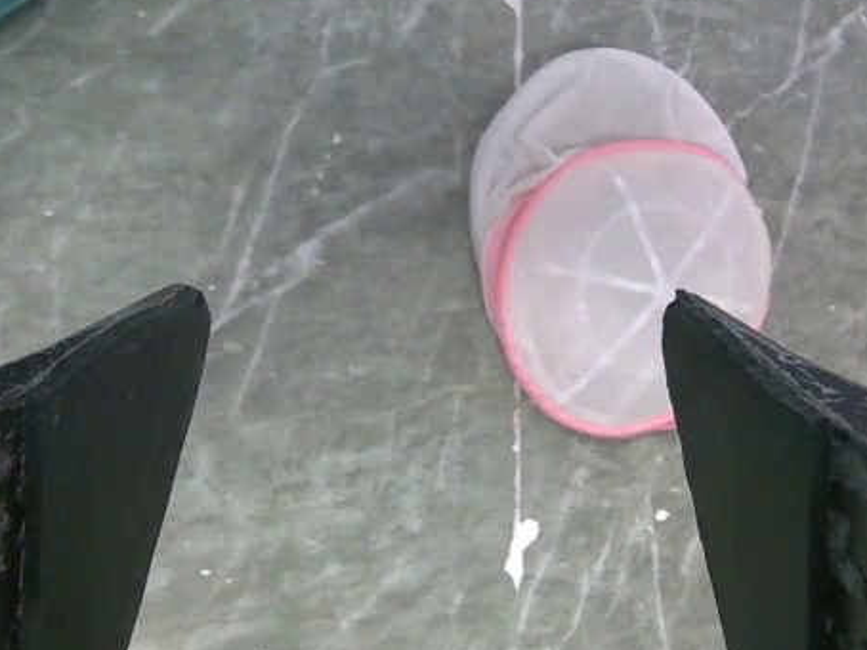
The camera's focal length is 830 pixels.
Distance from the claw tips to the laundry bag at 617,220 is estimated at 0.275 m.
